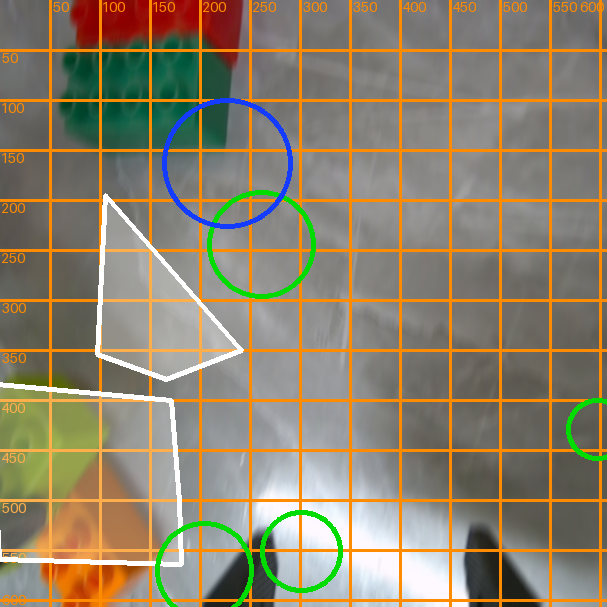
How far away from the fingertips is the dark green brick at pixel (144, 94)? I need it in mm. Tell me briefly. Something like 166 mm.
